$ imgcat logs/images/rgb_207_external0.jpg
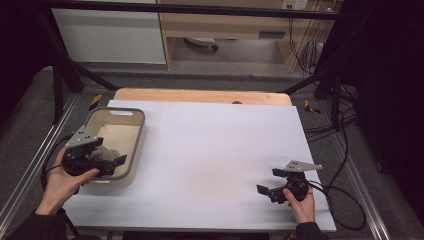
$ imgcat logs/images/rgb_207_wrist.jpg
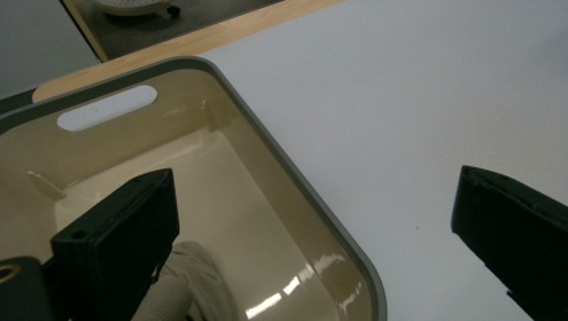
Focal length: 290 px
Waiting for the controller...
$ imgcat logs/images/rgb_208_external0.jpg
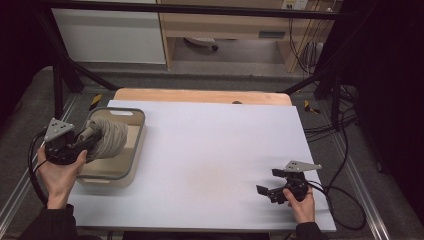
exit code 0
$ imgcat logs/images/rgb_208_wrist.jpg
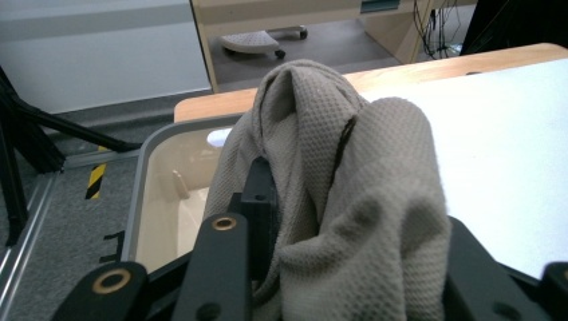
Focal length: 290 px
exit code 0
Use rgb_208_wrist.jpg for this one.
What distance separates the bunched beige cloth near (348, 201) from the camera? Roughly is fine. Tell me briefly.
It's about 6 centimetres away.
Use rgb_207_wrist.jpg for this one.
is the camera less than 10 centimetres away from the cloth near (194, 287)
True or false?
false
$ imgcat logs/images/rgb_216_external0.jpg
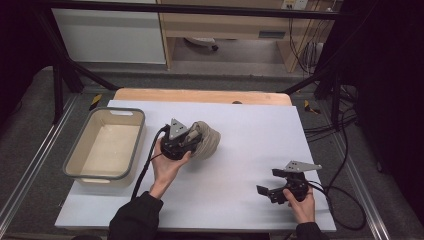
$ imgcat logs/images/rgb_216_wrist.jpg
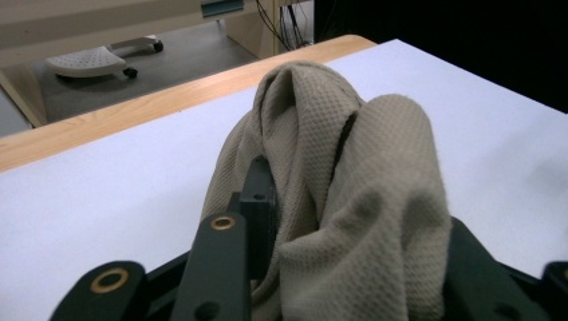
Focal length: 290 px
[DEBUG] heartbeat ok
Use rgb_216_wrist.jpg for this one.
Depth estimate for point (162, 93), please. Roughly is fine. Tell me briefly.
Approximately 42 centimetres.
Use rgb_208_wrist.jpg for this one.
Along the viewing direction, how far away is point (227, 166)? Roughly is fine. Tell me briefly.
12 centimetres, roughly.
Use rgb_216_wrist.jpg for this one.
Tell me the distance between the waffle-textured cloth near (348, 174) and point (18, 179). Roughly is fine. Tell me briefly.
Roughly 34 centimetres in a straight line.
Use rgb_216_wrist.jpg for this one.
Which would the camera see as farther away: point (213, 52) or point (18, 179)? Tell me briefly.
Point (213, 52) is the more distant one.
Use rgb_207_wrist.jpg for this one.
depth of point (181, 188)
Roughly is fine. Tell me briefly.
I'd say 29 centimetres.
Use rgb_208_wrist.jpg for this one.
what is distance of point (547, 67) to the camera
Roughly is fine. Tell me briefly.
Somewhere near 52 centimetres.
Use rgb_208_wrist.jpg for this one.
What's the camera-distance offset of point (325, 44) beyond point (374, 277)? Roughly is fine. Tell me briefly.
Around 198 centimetres, I think.
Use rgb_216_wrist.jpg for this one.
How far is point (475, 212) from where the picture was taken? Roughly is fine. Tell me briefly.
About 26 centimetres from the camera.
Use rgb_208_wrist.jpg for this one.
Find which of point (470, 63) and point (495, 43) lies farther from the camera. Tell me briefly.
My answer is point (495, 43).
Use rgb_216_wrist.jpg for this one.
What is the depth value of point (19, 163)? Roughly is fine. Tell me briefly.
Its depth is about 32 centimetres.
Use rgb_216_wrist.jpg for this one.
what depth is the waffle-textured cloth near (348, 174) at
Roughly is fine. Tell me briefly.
7 centimetres or so.
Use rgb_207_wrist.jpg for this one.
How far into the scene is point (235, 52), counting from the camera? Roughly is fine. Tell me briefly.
That's 42 centimetres.
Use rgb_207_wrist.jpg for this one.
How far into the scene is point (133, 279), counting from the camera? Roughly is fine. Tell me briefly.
Point (133, 279) sits about 7 centimetres away.
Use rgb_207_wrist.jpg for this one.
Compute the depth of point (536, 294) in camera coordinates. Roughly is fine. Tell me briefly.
The depth is 7 centimetres.
